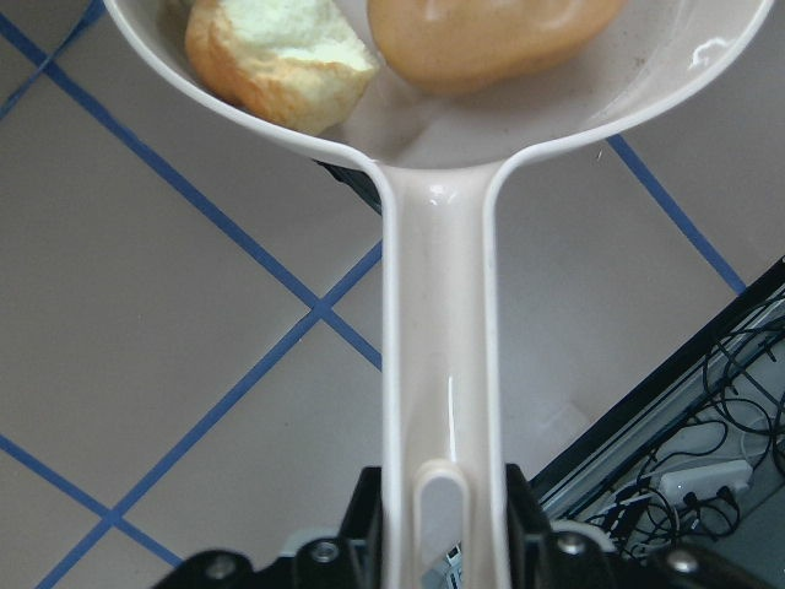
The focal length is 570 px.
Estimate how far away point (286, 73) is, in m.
0.196
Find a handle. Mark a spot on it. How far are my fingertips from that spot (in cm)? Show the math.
Where the fingertips would meet: pixel (437, 501), depth ~ 16.0 cm
Handle: pixel (443, 471), depth ~ 14.7 cm
Ahead = object depth - fingertip depth = 14.7 - 16.0 = -1.3 cm
Right of the fingertips ~ 0.1 cm
Down from the fingertips ~ -1.3 cm
Distance = sqrt(ahead**2 + right**2 + down**2) = sqrt((-1.3)**2 + 0.1**2 + (-1.3)**2) = 1.8 cm
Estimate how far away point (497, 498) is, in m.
0.137
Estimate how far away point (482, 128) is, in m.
0.212
